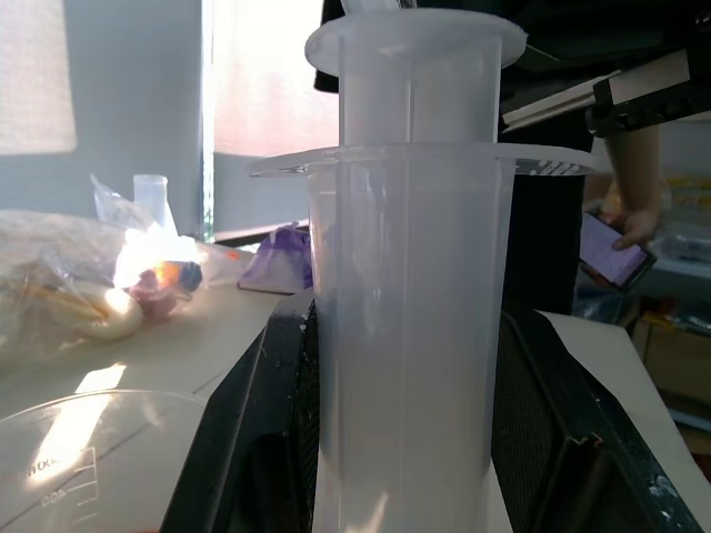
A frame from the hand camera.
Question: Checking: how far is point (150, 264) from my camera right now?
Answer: Depth: 48 cm.

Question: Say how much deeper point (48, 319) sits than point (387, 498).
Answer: Point (48, 319) is farther by 32 cm.

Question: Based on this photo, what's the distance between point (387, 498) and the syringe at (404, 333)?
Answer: Around 3 cm.

